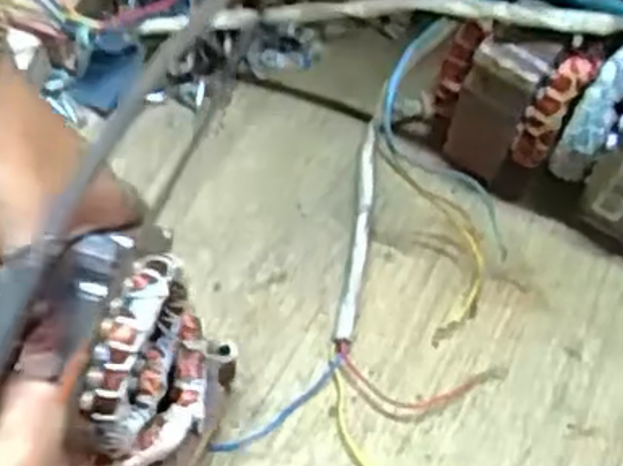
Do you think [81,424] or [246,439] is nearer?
[81,424]

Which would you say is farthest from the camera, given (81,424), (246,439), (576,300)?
(576,300)

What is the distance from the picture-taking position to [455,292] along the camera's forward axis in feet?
1.876

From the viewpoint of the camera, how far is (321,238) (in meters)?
0.587

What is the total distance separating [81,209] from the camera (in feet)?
1.205

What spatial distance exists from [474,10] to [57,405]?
32.4cm

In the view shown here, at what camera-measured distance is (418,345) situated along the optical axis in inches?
21.88

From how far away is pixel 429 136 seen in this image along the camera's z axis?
625 mm

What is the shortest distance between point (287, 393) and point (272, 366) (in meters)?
0.018

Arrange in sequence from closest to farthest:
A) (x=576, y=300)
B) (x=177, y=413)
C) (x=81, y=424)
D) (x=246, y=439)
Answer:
(x=81, y=424), (x=177, y=413), (x=246, y=439), (x=576, y=300)

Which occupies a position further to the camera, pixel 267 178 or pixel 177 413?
pixel 267 178

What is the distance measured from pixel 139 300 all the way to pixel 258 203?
8.23 inches

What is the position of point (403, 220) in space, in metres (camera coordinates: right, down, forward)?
(0.054, -0.006, 0.593)

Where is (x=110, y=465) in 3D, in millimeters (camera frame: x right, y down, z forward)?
(-92, 107, 440)

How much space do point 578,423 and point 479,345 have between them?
67mm

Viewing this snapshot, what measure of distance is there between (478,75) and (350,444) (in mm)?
208

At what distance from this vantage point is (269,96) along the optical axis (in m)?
0.632

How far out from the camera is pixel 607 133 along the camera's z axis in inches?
21.24

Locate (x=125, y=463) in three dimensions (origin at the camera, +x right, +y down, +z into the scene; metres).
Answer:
(-0.085, 0.106, 0.440)

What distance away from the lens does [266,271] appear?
0.574m

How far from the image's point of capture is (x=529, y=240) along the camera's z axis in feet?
1.956

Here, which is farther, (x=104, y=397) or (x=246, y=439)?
(x=246, y=439)

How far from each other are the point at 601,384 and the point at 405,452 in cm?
11.6
